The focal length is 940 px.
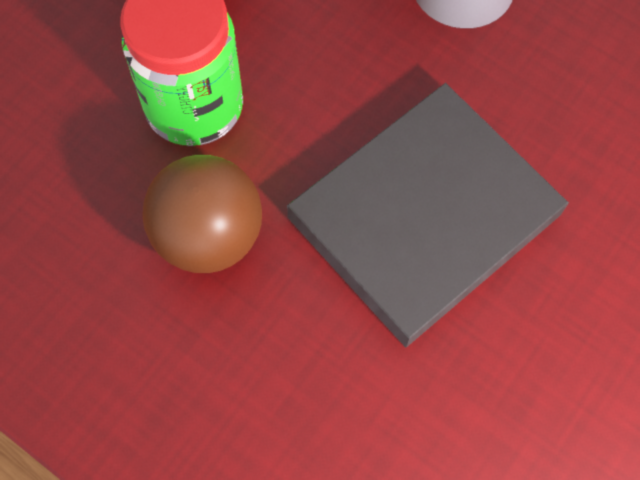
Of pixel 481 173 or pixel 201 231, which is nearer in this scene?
pixel 201 231

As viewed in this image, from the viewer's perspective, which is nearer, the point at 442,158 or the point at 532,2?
the point at 442,158

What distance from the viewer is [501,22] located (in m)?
0.614

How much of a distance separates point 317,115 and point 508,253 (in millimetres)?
149

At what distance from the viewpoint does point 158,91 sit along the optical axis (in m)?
0.515

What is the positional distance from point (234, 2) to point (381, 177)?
0.166m

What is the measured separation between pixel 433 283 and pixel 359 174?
0.079 m

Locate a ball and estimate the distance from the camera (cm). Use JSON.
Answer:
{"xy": [202, 213], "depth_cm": 49.4}

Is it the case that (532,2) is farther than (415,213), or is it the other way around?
(532,2)

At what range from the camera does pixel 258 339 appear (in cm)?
53.6

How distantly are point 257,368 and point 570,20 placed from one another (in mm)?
307

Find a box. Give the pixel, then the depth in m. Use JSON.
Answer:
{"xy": [425, 212], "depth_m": 0.542}

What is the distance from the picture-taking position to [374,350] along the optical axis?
0.534 meters

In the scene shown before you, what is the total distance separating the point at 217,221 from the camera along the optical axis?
19.53 inches

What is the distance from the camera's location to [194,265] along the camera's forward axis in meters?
0.510

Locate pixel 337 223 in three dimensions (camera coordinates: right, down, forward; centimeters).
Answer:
(1.0, -1.0, 53.9)

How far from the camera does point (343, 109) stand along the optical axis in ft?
1.934

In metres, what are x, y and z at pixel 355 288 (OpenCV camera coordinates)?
(0.020, 0.028, 0.539)

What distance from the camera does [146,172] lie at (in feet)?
1.877
